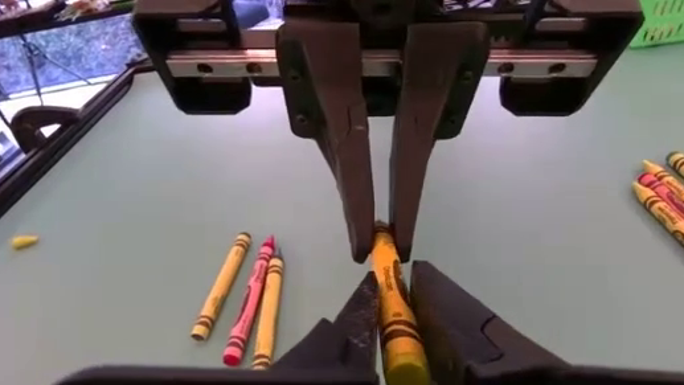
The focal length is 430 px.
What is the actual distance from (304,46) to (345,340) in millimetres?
112

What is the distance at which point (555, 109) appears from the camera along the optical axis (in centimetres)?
19.2

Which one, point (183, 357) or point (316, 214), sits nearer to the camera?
point (183, 357)

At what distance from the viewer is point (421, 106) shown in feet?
0.468

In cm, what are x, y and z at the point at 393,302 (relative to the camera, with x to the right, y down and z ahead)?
(1.0, 2.2, 8.6)

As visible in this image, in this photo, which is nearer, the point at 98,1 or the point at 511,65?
the point at 511,65

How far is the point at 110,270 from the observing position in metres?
0.284

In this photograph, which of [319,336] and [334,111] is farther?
[334,111]

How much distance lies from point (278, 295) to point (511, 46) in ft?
0.549

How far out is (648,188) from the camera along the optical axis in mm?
257

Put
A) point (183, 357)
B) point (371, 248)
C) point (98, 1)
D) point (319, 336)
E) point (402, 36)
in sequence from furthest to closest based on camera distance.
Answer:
point (98, 1), point (183, 357), point (402, 36), point (371, 248), point (319, 336)

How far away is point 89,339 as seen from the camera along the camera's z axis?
23.8 centimetres

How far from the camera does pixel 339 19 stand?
157 millimetres

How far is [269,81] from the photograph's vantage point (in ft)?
0.577

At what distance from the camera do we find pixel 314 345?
2.50 inches

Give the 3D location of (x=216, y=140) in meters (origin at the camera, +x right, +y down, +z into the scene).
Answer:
(-0.121, -0.049, 0.411)

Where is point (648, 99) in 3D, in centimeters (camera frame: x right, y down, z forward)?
(24.7, -7.4, 34.8)

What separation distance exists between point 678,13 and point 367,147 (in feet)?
1.385

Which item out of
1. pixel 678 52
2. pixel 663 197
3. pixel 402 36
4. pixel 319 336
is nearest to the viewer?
pixel 319 336

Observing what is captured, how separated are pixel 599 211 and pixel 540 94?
110 millimetres

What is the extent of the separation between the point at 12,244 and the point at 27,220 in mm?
36

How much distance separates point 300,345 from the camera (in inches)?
2.53

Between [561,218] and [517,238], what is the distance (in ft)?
0.105
